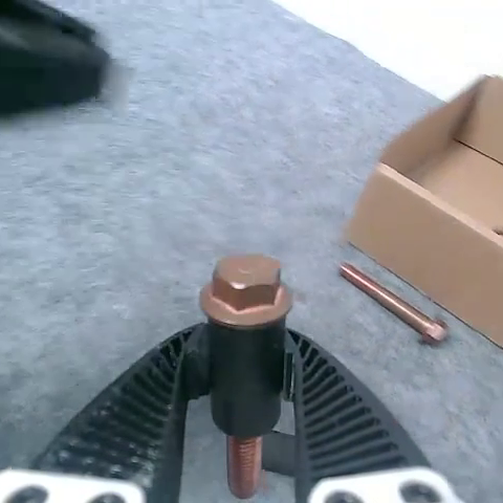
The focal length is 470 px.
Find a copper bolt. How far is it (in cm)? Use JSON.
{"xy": [432, 329], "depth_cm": 28.0}
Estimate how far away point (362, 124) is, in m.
0.427
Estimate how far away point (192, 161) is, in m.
0.354
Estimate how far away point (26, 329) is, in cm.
25.1
